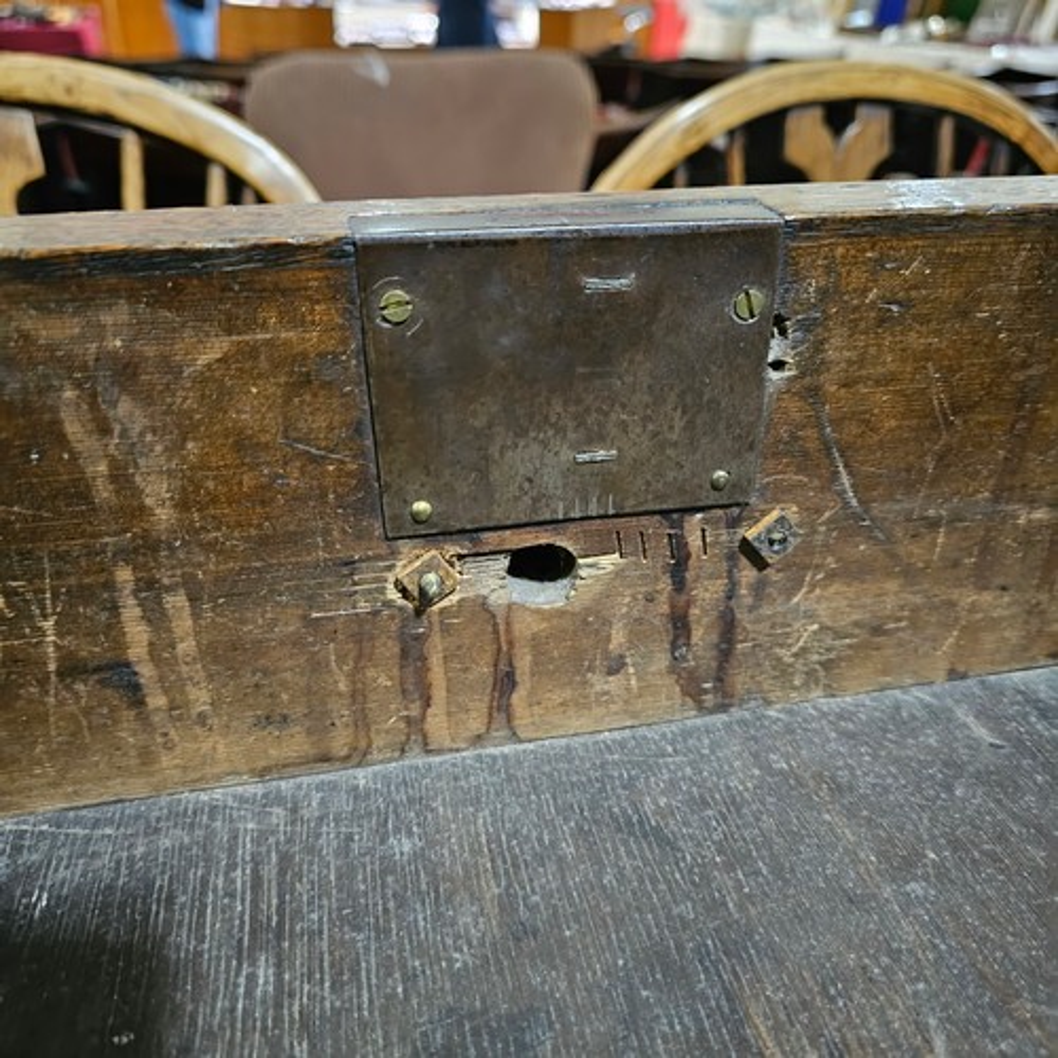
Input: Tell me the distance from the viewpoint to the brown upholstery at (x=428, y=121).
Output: approx. 1.85 m
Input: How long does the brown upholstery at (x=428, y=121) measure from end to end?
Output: approx. 0.42 m
